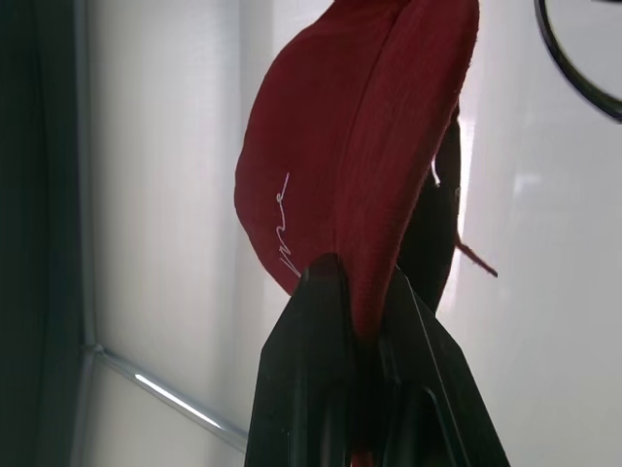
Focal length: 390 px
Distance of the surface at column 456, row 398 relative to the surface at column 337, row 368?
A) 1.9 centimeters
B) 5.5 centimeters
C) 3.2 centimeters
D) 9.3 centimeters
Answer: A)
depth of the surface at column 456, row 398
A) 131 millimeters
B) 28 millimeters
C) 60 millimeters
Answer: C)
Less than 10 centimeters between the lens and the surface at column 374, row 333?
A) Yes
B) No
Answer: A)
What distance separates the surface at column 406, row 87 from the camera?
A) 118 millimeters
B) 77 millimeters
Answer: B)
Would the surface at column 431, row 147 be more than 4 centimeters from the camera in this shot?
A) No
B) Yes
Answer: B)
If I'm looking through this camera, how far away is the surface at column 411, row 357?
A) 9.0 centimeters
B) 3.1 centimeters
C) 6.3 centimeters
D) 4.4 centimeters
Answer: C)
